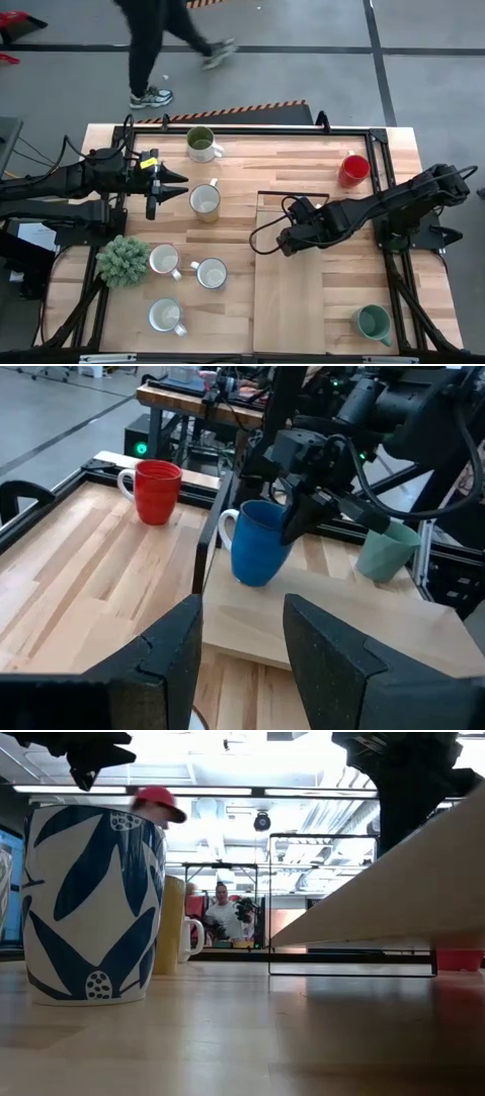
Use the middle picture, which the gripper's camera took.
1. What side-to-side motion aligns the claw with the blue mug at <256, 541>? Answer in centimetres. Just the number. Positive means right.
+4.1
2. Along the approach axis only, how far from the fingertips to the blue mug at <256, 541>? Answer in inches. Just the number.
12.9
